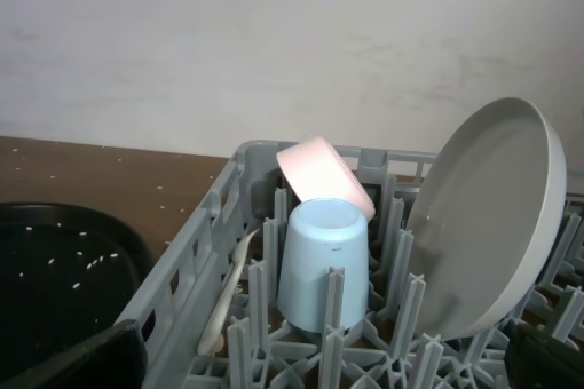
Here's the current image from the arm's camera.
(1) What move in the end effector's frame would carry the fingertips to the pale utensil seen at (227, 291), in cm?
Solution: left by 8.0cm, down by 12.6cm, forward by 18.3cm
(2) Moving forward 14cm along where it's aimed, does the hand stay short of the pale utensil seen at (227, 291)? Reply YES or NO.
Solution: YES
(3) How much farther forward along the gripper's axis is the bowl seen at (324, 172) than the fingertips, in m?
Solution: 0.245m
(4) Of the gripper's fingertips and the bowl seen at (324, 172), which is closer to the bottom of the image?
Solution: the gripper's fingertips
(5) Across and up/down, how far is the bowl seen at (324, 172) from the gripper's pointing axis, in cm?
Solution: right by 0.2cm, down by 4.1cm
